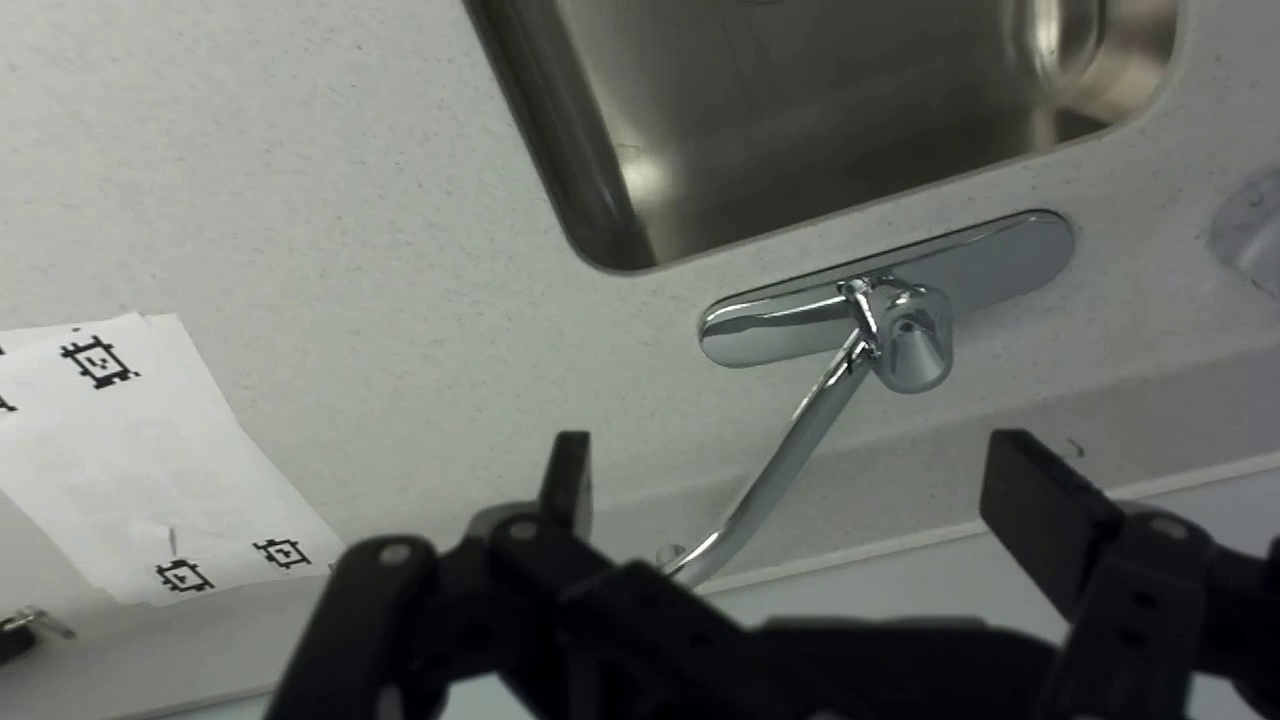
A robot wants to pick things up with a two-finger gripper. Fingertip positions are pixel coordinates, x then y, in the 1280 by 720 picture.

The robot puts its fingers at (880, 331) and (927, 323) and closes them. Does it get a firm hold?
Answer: No

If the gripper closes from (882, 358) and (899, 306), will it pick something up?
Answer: No

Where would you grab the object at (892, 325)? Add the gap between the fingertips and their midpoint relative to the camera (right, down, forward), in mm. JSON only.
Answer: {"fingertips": [[852, 339], [956, 324]], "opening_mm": 61, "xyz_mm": [155, -18, 436]}

